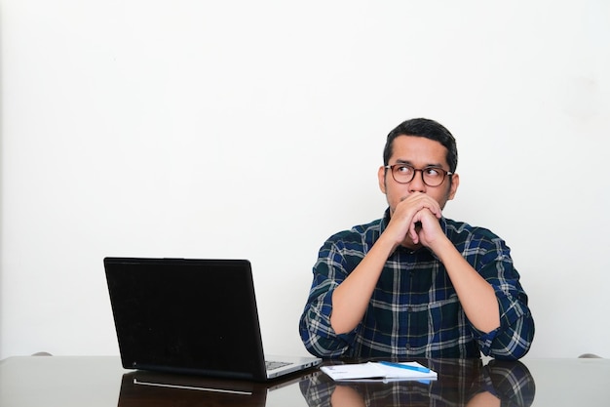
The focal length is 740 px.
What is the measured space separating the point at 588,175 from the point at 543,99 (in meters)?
0.33

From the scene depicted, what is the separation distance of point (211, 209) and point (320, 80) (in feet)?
2.14

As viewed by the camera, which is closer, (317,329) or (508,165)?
(317,329)

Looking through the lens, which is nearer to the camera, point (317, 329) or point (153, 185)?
point (317, 329)

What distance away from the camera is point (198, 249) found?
2.89 metres

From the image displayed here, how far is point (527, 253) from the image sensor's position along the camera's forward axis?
9.28 feet

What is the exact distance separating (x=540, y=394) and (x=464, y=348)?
783 mm

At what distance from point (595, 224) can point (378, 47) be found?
1.07 meters

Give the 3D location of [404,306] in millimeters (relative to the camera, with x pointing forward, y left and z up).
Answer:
(2189, -294, -304)

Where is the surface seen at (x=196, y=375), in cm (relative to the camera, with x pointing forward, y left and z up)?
(155, 23, -36)

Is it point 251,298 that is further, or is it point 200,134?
point 200,134

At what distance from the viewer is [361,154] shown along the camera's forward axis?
2.86m

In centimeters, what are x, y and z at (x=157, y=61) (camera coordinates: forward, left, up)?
(291, 58, 55)

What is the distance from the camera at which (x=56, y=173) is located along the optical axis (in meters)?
2.93

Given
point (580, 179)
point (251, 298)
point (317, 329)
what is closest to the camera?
point (251, 298)

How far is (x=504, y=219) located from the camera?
2832 mm

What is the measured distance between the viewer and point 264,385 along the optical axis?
146 cm

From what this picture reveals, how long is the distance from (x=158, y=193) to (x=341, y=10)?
3.30 feet

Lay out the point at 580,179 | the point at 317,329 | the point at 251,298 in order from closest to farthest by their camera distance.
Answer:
the point at 251,298, the point at 317,329, the point at 580,179

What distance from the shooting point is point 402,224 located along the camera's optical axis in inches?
79.5

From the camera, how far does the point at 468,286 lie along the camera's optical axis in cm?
192

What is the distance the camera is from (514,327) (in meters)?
1.90

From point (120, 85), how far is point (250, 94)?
52 cm
